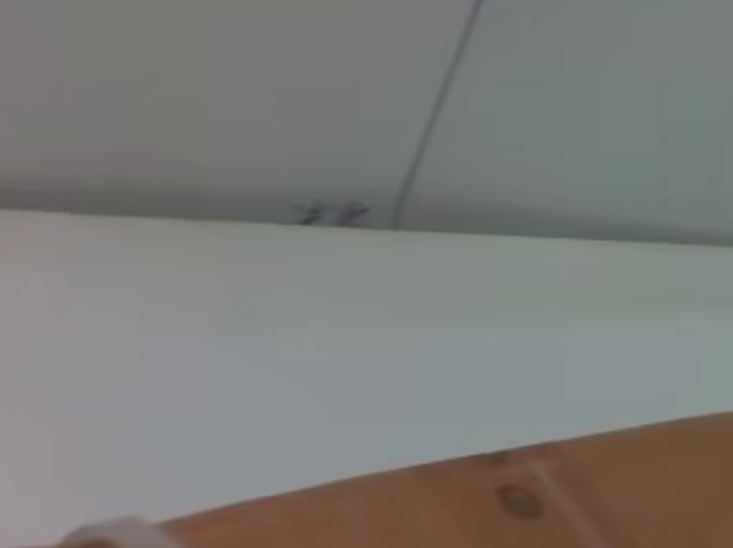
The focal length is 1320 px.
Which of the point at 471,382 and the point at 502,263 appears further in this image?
the point at 502,263

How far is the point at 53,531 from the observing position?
47.5 cm

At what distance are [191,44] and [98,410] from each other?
0.703 feet

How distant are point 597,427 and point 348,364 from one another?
0.130 m

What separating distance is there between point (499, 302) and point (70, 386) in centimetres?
28.1

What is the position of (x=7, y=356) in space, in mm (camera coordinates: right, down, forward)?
(-148, 35, 562)

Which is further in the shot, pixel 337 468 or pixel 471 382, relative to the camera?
pixel 471 382

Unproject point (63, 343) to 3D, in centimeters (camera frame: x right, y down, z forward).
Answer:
(-13.0, 3.0, 58.2)

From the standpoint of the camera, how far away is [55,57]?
646 mm

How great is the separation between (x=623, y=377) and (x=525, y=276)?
0.366 feet

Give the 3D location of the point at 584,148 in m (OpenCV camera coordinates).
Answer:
(0.139, -0.081, 0.839)

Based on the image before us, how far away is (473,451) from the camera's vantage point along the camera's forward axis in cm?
60.0

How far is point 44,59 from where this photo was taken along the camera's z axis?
645mm

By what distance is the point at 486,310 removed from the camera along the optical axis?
739 mm

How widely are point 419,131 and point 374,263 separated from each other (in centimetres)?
8.5

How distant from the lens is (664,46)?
81.7 cm

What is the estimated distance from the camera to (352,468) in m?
0.561

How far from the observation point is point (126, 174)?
0.702 meters

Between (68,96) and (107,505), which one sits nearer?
(107,505)

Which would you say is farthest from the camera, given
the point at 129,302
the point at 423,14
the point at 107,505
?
the point at 423,14

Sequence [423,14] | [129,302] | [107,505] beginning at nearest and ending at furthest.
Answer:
[107,505] < [129,302] < [423,14]

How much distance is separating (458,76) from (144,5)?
193mm

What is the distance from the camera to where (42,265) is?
25.01 inches
